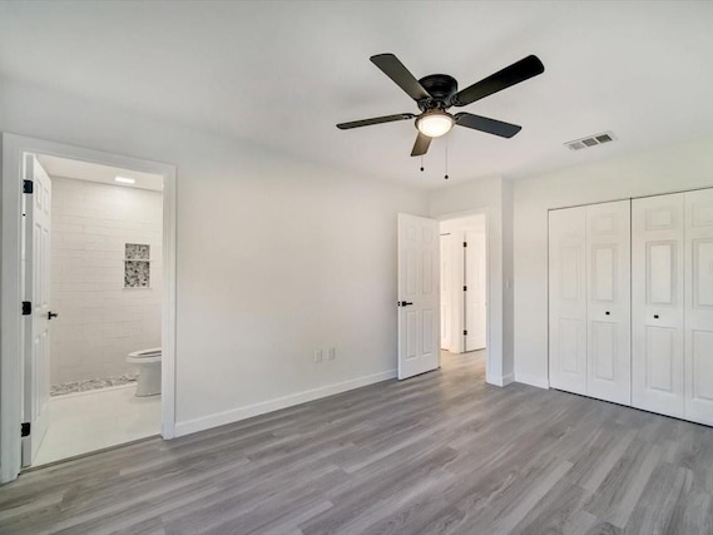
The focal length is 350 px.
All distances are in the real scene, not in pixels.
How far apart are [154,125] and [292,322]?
6.76ft

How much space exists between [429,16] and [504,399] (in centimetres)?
349

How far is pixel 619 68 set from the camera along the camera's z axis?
2.01 metres

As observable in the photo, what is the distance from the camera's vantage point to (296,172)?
3.61 meters

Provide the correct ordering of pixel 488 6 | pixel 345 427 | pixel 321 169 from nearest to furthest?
pixel 488 6 < pixel 345 427 < pixel 321 169

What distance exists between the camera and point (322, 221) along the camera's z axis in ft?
12.6

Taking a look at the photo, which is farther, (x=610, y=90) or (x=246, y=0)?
(x=610, y=90)

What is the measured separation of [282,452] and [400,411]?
3.99 ft

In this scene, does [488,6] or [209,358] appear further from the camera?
[209,358]

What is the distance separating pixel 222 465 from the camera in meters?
2.46

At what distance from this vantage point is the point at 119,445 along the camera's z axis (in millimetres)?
2764

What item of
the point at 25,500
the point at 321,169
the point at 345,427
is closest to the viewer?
the point at 25,500

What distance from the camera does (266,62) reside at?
2.07 meters

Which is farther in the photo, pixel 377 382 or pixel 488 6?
pixel 377 382

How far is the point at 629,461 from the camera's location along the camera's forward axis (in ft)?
7.81

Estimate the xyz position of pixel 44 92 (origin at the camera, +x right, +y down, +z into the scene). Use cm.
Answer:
(-208, -117, 245)

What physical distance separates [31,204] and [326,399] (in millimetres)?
2902

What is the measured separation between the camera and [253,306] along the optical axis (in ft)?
10.9

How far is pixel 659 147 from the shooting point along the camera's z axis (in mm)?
3147

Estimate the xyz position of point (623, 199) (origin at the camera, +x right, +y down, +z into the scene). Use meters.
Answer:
(2.69, -0.68, 3.41)

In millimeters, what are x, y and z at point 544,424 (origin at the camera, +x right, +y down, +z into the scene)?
(1666, 1386, 3021)

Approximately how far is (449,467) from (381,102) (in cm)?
256

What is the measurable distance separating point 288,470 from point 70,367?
3.37 m
